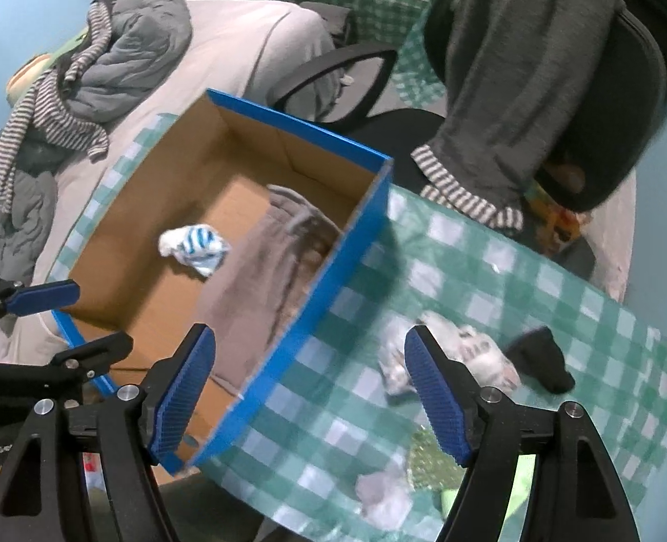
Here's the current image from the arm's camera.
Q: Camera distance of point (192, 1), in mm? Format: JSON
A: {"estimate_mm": 981}
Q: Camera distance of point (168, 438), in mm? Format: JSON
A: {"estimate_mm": 70}
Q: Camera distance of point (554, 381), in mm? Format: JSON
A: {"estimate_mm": 242}
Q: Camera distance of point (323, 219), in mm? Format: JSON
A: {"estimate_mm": 280}
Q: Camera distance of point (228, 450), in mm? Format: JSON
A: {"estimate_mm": 293}
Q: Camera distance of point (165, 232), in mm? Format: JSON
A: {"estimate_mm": 355}
